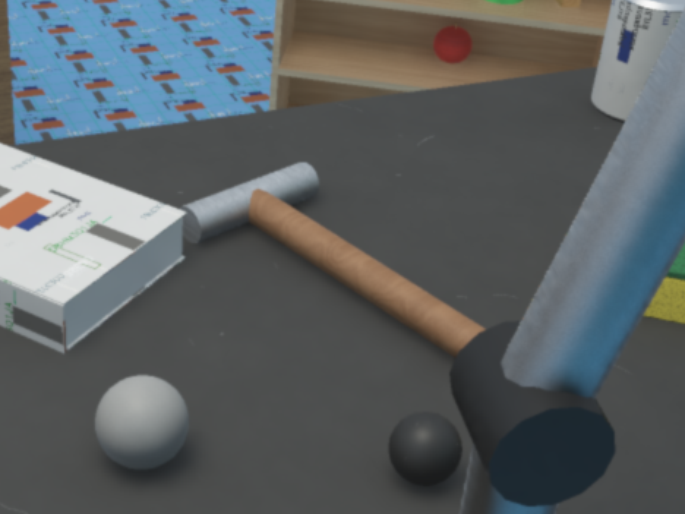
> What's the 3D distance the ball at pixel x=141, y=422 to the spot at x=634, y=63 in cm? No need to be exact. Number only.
59
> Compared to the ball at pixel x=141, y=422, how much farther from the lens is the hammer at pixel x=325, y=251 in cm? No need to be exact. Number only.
19
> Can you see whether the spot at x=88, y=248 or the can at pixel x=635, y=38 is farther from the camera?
can at pixel x=635, y=38
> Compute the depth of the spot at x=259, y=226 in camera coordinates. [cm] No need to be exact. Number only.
89
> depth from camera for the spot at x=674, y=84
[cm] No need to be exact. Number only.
46
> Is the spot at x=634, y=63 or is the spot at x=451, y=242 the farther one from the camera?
spot at x=634, y=63
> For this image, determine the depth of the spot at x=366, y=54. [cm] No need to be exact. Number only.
249
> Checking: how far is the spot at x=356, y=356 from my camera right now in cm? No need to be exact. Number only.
79
